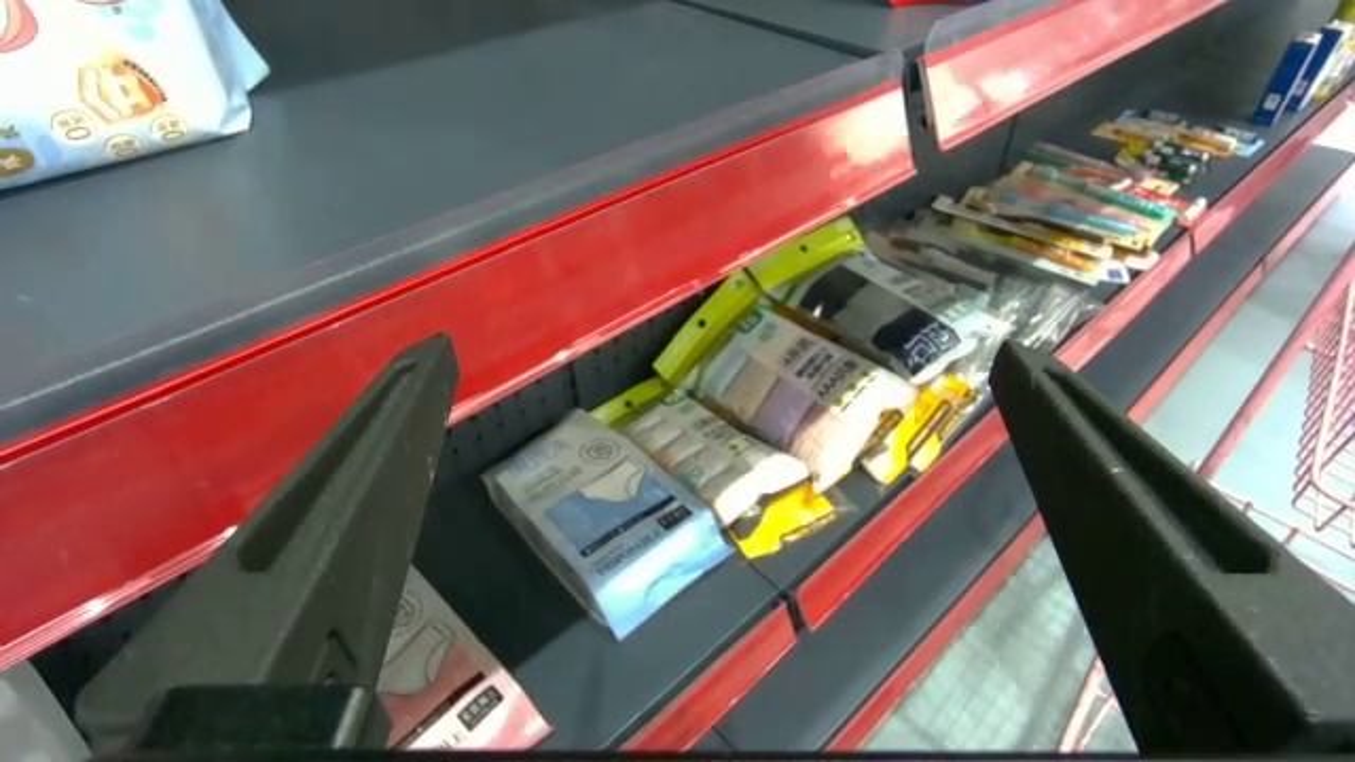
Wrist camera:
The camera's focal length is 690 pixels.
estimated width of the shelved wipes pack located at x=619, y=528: 13 cm
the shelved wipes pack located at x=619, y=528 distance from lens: 57 cm
